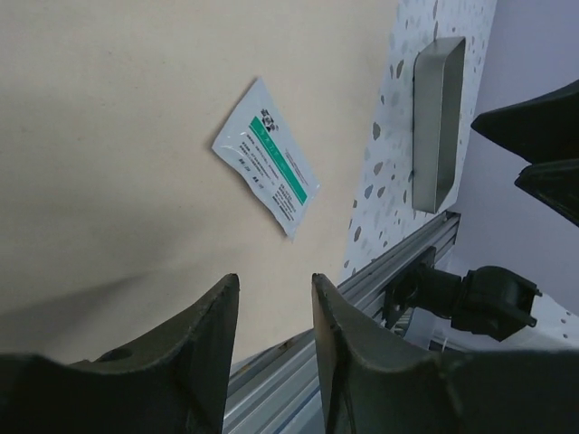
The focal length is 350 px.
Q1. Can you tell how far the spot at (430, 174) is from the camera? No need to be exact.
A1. 424 mm

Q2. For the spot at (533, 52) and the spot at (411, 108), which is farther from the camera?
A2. the spot at (533, 52)

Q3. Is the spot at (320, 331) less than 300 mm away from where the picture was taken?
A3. yes

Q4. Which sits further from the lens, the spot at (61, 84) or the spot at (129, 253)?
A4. the spot at (129, 253)

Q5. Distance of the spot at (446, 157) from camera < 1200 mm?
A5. yes

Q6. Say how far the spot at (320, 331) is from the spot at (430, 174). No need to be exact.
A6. 358 mm

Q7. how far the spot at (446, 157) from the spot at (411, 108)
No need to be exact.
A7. 139 mm

